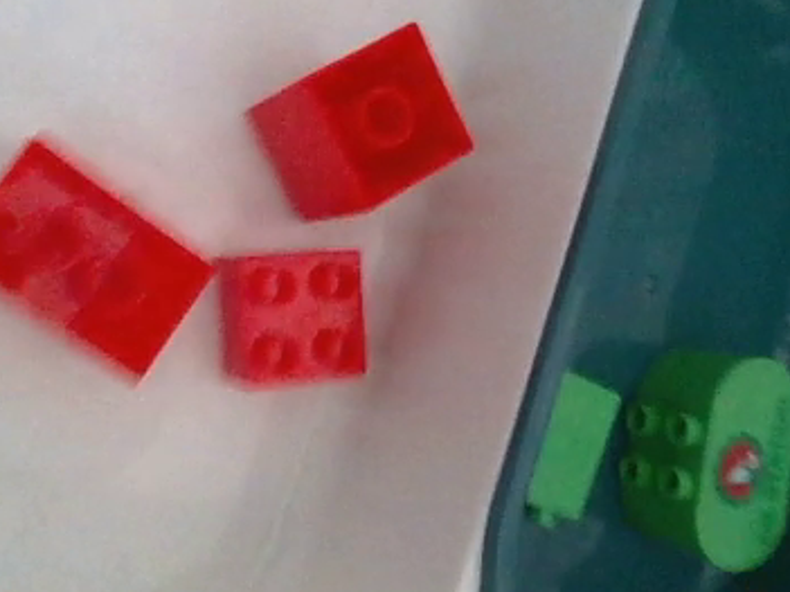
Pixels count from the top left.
Suppose a detector swapped the horizontal pixel positions of the red two-stud brick at <295, 302> and the green brick at <586, 408>, with x growing rightward. Would the x-value it gives the green brick at <586, 408> be too large or too small?
too small
If you faced the camera, which of your ears, right or left, would be nearer to the green brick at <586, 408>?
left
